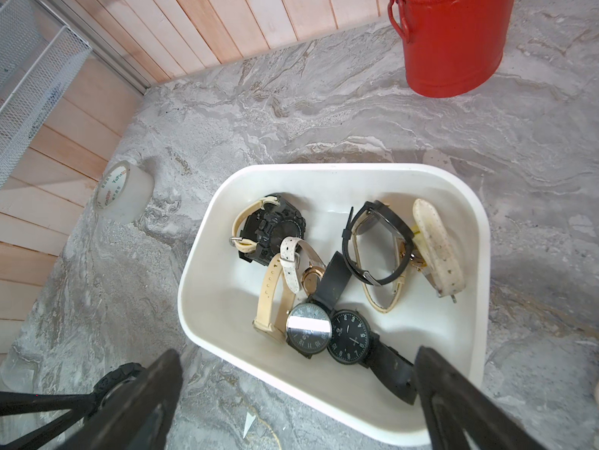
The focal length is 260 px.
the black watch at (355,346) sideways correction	Right: 44 mm
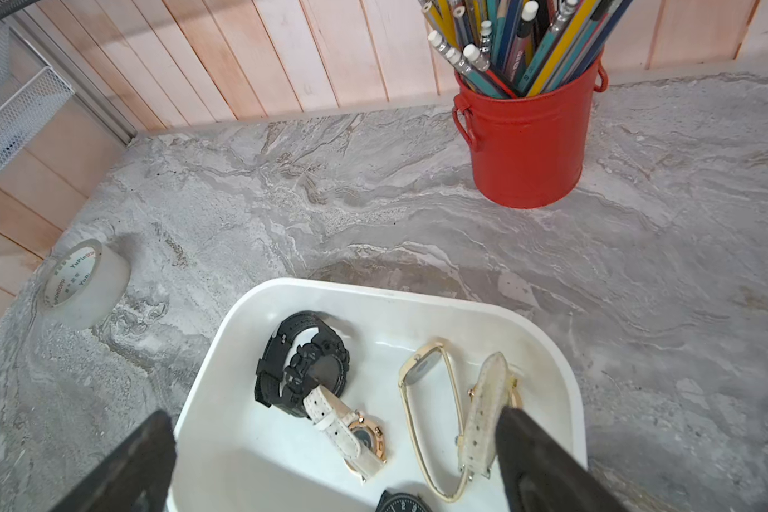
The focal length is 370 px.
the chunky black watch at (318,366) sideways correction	Left: 17 mm
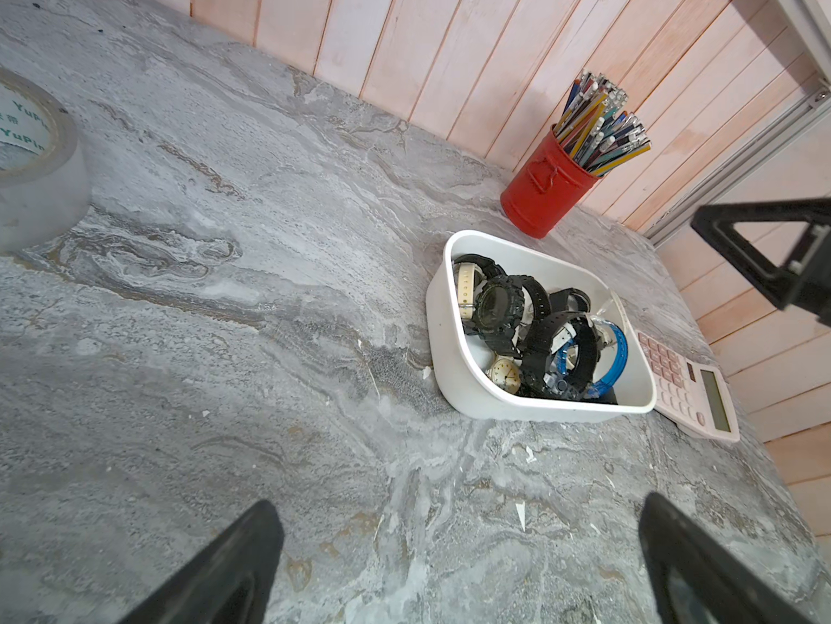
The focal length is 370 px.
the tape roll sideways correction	Left: 234 mm
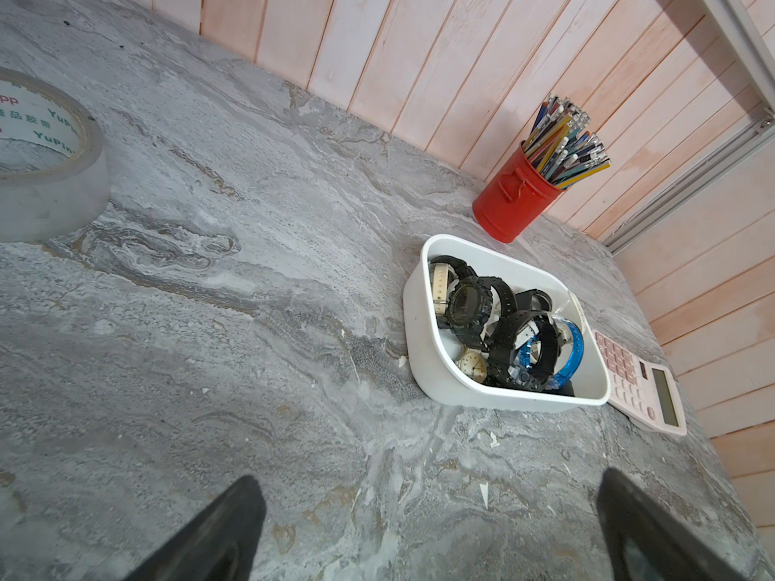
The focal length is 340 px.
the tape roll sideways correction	Left: 268 mm
